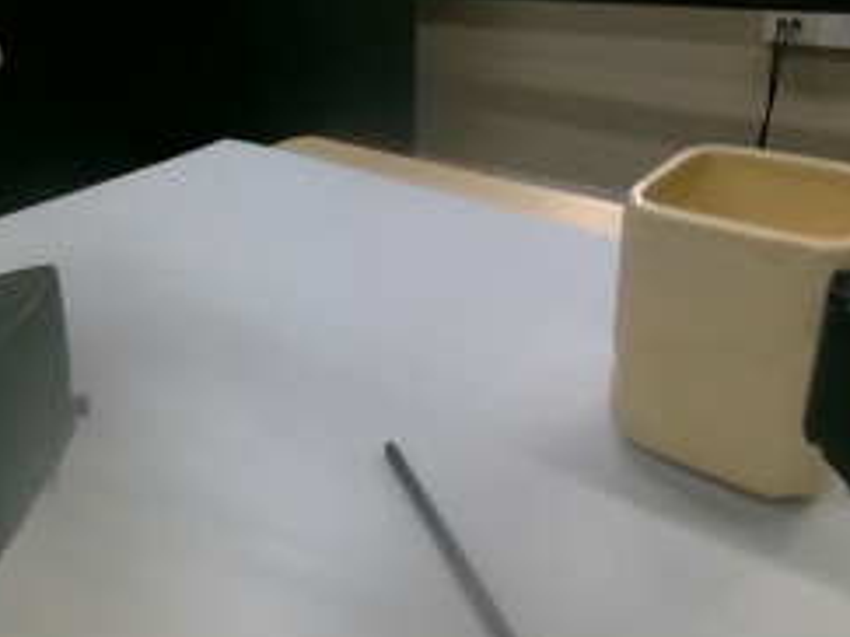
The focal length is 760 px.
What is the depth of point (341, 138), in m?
1.43
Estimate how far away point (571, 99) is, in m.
1.64
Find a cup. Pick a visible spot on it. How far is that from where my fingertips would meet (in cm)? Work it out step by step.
Where the fingertips would meet: at (425, 297), depth ≈ 11.2 cm
Cup: at (694, 299), depth ≈ 26.4 cm
Ahead = object depth − fingertip depth = 26.4 − 11.2 = 15.2 cm
Right of the fingertips ≈ 10.6 cm
Down from the fingertips ≈ 1.2 cm
Straight-line distance = √(ahead² + right² + down²) = √(15.2² + 10.6² + 1.2²) = 18.6 cm
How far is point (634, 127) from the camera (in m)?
1.57
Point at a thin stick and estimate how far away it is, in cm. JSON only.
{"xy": [505, 628], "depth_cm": 24.1}
